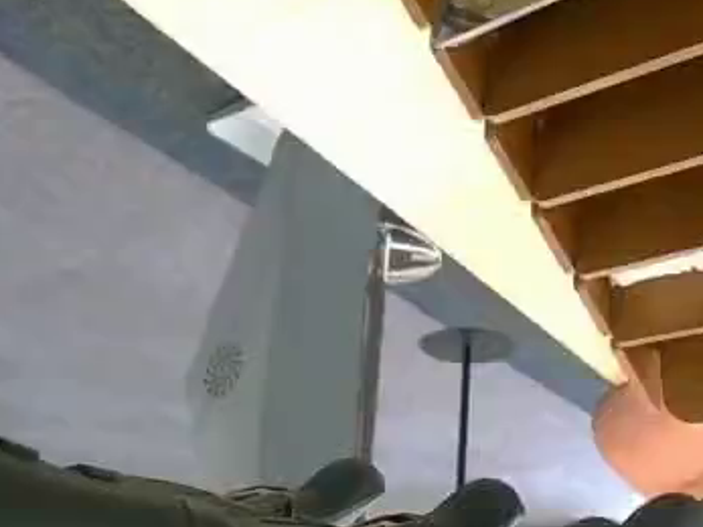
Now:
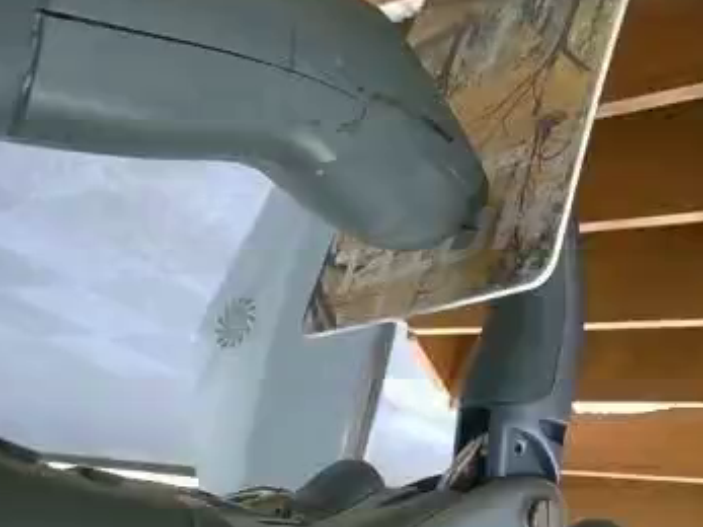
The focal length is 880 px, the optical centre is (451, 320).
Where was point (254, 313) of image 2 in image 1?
[241, 357]
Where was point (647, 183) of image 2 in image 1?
out of view
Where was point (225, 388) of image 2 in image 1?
[223, 438]
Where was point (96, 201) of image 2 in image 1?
[55, 282]
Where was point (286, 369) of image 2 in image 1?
[282, 410]
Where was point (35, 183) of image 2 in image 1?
out of view
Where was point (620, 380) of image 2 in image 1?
out of view
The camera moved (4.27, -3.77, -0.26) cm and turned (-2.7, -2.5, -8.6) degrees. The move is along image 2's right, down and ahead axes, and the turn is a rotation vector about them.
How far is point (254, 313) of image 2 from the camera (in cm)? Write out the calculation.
In image 1: (241, 357)
Lens distortion: small
Without the rotation = (241, 357) rotated by (2.7, 2.5, 8.6) degrees = (281, 287)
Parallax in x = 281 - 254 = 27 px
Pixels from centre = 281 - 451 = -170 px
Depth = (focal length * move right - pixels from centre * move ahead) / parallax = (880 * 4.27 - (-170) * (-0.26)) / 27 = (3757.6 - 44.2) / 27 = 3713.4 / 27 = 137.5 cm
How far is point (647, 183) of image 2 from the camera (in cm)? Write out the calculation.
In image 1: out of view, so can't triangulate
Depth by eye ≈ 17.1 cm
